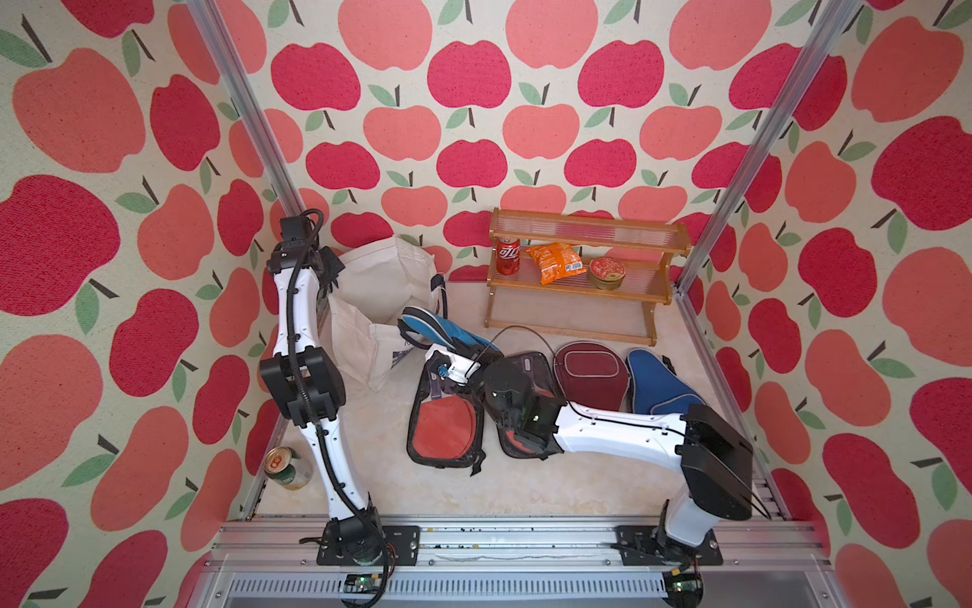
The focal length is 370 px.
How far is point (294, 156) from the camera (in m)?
0.940
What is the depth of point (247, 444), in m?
0.849
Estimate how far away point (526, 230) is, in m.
1.131
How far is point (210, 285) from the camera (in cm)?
73.7
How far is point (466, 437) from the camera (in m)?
0.873
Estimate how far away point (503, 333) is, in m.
0.616
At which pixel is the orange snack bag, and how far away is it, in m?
(555, 262), 1.005 m
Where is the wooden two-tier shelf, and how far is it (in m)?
(565, 255), 1.014 m
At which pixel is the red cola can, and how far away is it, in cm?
(508, 248), 96.4 cm
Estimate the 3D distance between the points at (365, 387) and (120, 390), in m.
0.490
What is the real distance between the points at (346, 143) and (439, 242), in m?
0.367
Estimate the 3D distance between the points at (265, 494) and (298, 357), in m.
0.466
